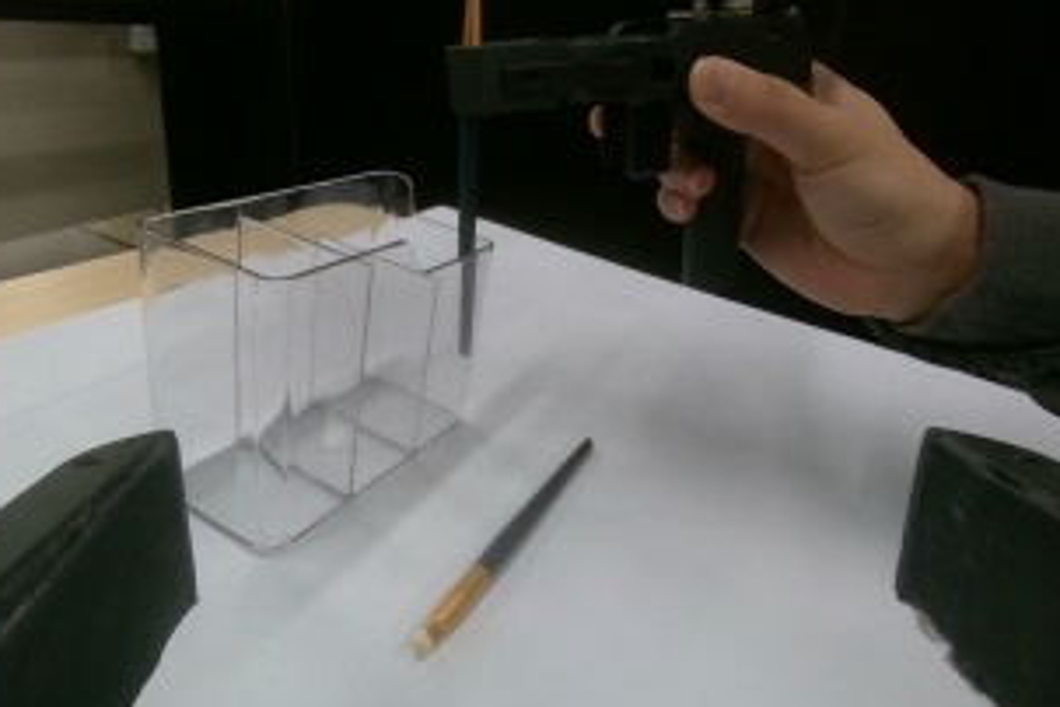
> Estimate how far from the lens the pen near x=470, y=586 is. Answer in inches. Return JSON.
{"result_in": 9.8}
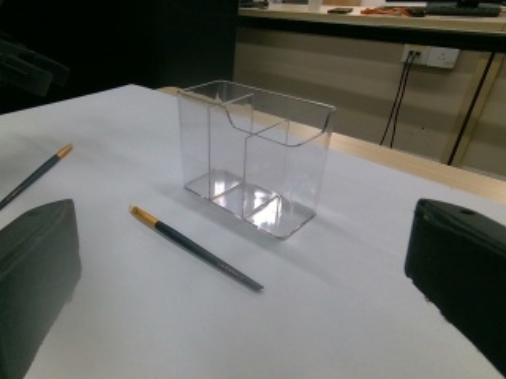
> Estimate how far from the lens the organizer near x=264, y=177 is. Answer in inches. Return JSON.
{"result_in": 10.5}
